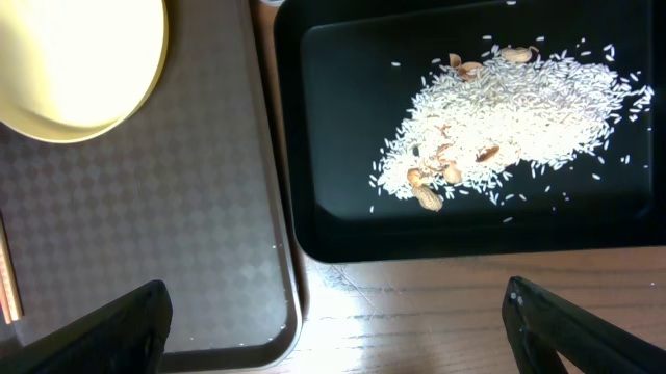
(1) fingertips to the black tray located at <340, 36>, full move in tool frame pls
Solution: right: 0.3 inches / up: 2.7 inches / forward: 8.3 inches
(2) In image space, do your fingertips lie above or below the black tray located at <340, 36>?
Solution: below
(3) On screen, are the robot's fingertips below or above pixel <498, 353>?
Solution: above
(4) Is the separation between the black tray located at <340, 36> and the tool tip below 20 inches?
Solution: yes
